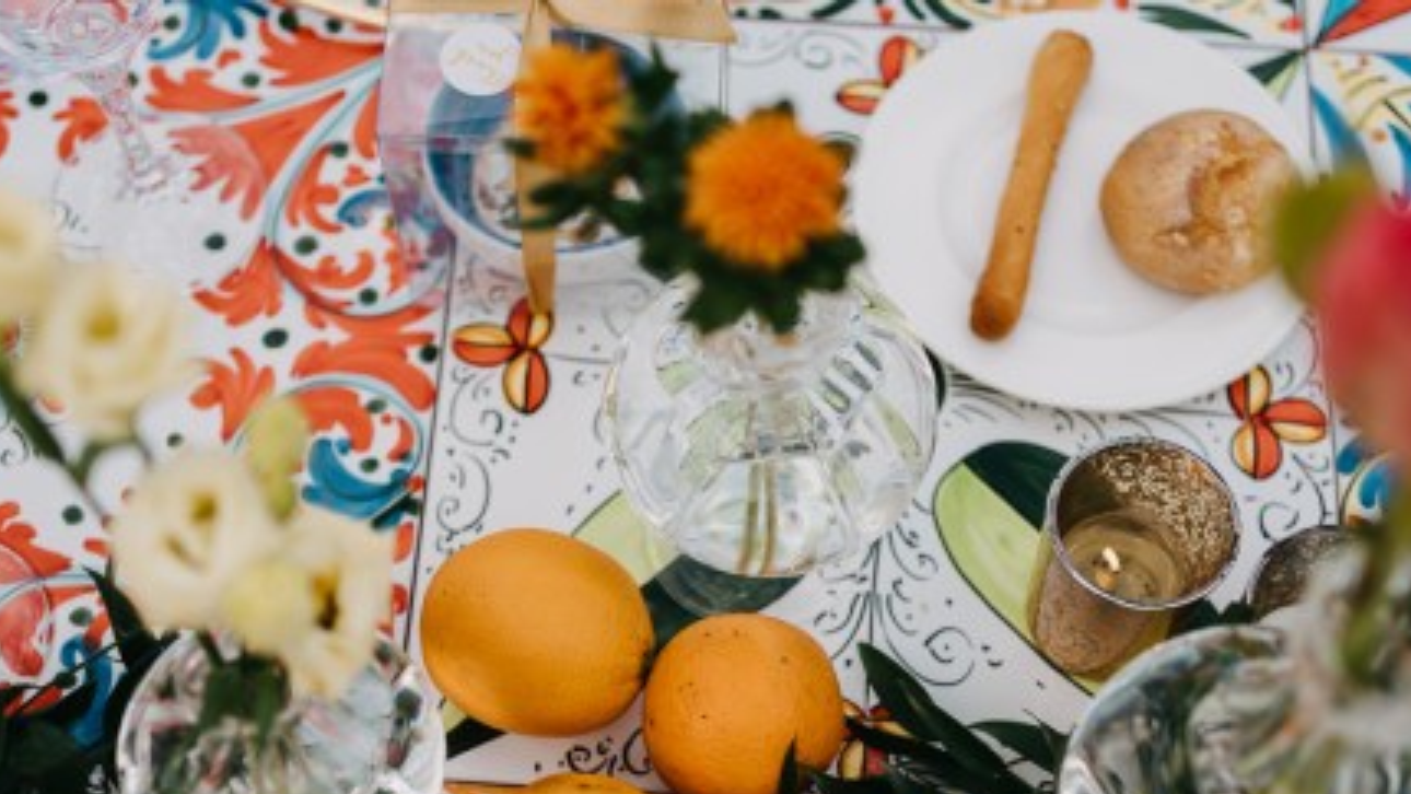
The width across the white plate works out to 16.1 centimetres.
The actual length of the bread stick is close to 11.5 centimetres.
Of the flower centerpiece arrangement at (1402, 621) and the bread stick, the camera is closer to the flower centerpiece arrangement.
In this photo, of the clear glass vase at (1278, 782) and the white plate, the one closer to the camera is the clear glass vase.
